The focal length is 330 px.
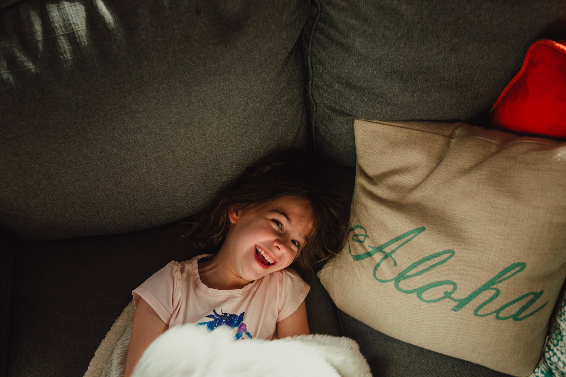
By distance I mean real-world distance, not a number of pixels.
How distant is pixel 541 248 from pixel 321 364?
0.52 metres

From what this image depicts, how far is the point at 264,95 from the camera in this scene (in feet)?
2.57

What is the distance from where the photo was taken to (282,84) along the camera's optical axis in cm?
81

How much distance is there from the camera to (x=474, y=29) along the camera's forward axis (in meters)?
0.71

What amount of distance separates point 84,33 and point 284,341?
0.78m

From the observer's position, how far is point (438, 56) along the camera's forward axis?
74cm

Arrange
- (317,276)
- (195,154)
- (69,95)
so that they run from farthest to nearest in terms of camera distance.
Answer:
1. (317,276)
2. (195,154)
3. (69,95)

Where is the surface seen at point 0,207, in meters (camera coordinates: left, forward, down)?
(0.65, 0.75, 0.04)

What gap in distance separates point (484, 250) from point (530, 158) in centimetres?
21

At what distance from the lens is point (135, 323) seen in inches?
32.0

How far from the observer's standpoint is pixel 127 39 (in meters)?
0.65

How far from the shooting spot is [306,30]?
842mm

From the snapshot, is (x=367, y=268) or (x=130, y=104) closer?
(x=130, y=104)

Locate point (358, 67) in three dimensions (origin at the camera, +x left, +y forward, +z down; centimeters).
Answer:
(-18, 79, -29)

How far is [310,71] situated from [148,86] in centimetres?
42

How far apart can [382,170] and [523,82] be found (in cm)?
36

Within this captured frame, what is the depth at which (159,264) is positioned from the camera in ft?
3.11

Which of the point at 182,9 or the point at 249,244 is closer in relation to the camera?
the point at 182,9

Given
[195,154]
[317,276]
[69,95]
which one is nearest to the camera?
[69,95]

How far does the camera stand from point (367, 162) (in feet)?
2.82

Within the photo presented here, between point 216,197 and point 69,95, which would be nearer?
point 69,95

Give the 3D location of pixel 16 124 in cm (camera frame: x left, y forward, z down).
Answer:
(52, 64, -13)

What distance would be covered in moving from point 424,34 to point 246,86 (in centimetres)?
41
